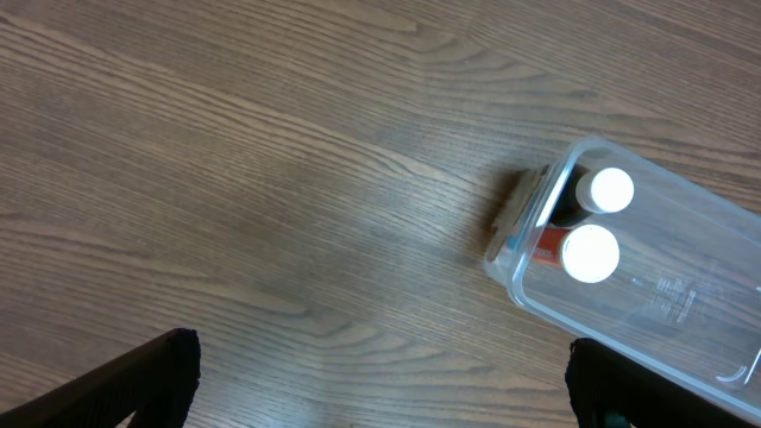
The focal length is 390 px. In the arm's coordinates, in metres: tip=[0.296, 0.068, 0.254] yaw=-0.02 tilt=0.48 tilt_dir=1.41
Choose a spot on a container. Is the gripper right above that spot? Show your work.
Container: pixel (672, 310)
Where the gripper would land: (359, 256)
Error right in the image ≈ 0.309 m
Error up in the image ≈ -0.052 m
Image right, in the arm's axes = (cos(yaw), sin(yaw)) = (cos(-0.02), sin(-0.02)) = (1.000, -0.020)
Image up, in the arm's axes = (-sin(yaw), cos(yaw)) = (0.020, 1.000)
Move = error right * image right + error up * image up = 0.309 * (1.000, -0.020) + (-0.052) * (0.020, 1.000) = (0.308, -0.058) m
Goal = tip + move = (0.296, 0.068) + (0.308, -0.058) = (0.604, 0.010) m
Length of the move = sqrt(0.308^2 + (-0.058)^2) = 0.313 m
Lined up (within 0.02 m)? 0.313 >= 0.02, so no
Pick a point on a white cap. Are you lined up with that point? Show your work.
White cap: pixel (590, 255)
Where the gripper would land: (359, 256)
Error right in the image ≈ 0.141 m
Error up in the image ≈ 0.013 m
Image right, in the arm's axes = (cos(yaw), sin(yaw)) = (cos(-0.02), sin(-0.02)) = (1.000, -0.020)
Image up, in the arm's axes = (-sin(yaw), cos(yaw)) = (0.020, 1.000)
Move = error right * image right + error up * image up = 0.141 * (1.000, -0.020) + 0.013 * (0.020, 1.000) = (0.141, 0.010) m
Goal = tip + move = (0.296, 0.068) + (0.141, 0.010) = (0.437, 0.078) m
Length of the move = sqrt(0.141^2 + 0.010^2) = 0.141 m
Lined up (within 0.02 m)? 0.141 >= 0.02, so no
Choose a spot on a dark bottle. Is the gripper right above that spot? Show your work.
Dark bottle: pixel (598, 190)
Where the gripper would land: (359, 256)
Error right in the image ≈ 0.157 m
Error up in the image ≈ 0.054 m
Image right, in the arm's axes = (cos(yaw), sin(yaw)) = (cos(-0.02), sin(-0.02)) = (1.000, -0.020)
Image up, in the arm's axes = (-sin(yaw), cos(yaw)) = (0.020, 1.000)
Move = error right * image right + error up * image up = 0.157 * (1.000, -0.020) + 0.054 * (0.020, 1.000) = (0.158, 0.051) m
Goal = tip + move = (0.296, 0.068) + (0.158, 0.051) = (0.454, 0.119) m
Length of the move = sqrt(0.158^2 + 0.051^2) = 0.166 m
Lined up (within 0.02 m)? 0.166 >= 0.02, so no
